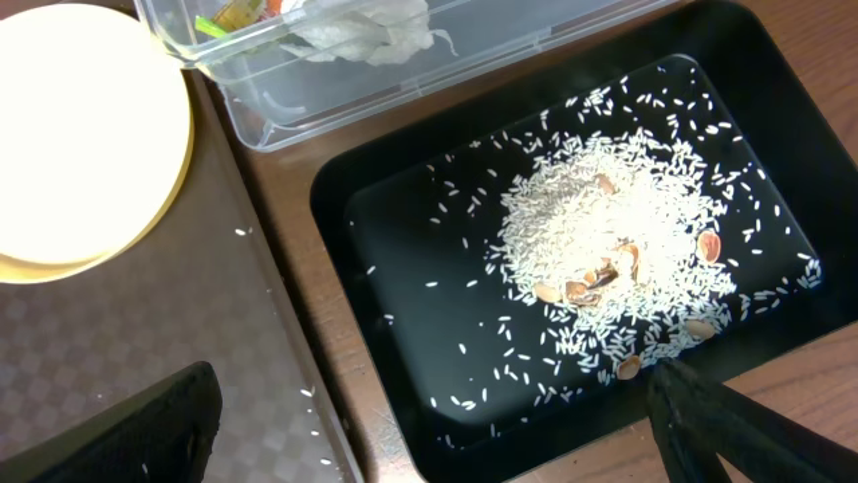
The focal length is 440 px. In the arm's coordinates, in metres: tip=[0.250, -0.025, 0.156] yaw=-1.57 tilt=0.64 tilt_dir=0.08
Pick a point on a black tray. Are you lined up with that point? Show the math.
Black tray: pixel (707, 46)
Going straight down, the gripper lands at: (441, 357)
Error right in the image ≈ 0.164 m
Error up in the image ≈ 0.188 m
Image right, in the arm's axes = (cos(yaw), sin(yaw)) = (cos(-1.57), sin(-1.57)) = (0.001, -1.000)
Image up, in the arm's axes = (-sin(yaw), cos(yaw)) = (1.000, 0.001)
Move = error right · image right + error up · image up = 0.164 · (0.001, -1.000) + 0.188 · (1.000, 0.001) = (0.188, -0.164) m
New position = tip + move = (0.250, -0.025) + (0.188, -0.164) = (0.438, -0.189) m
Distance to move = √(0.188² + (-0.164)²) = 0.249 m
Lined up (within 0.02 m)? 0.249 ≥ 0.02, so no
